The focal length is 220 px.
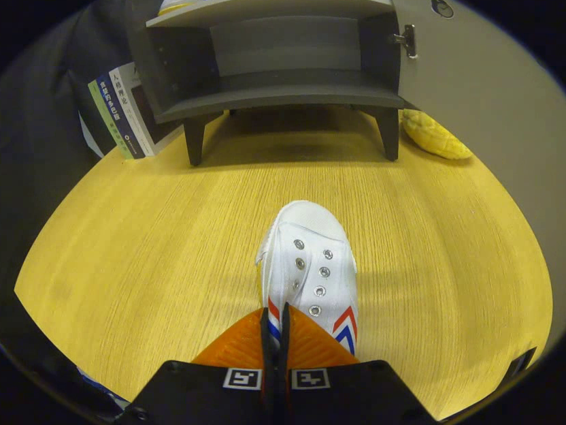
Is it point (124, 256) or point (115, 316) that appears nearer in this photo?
point (115, 316)

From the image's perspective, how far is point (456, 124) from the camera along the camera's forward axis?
14.5 centimetres

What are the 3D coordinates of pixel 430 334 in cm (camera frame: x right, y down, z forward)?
(13.0, 12.0, 13.4)

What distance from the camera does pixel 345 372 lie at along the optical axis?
0.06m

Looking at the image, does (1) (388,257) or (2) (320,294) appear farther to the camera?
(1) (388,257)

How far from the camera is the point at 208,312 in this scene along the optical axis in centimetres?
17.3

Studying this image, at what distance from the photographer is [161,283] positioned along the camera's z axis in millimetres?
197

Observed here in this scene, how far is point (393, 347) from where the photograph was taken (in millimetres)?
134

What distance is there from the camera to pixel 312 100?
8.97 inches

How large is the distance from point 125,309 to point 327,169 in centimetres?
32.3

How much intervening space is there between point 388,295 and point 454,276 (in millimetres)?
81

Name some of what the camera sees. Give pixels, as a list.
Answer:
- white shoe (311, 265)

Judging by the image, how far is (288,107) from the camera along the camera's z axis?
1.622 ft

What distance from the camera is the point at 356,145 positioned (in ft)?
1.13

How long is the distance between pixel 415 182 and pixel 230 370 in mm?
317

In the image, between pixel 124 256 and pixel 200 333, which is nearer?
pixel 200 333

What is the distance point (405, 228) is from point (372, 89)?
0.21 metres

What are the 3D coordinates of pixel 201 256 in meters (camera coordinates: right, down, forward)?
(-0.084, 0.052, 0.217)
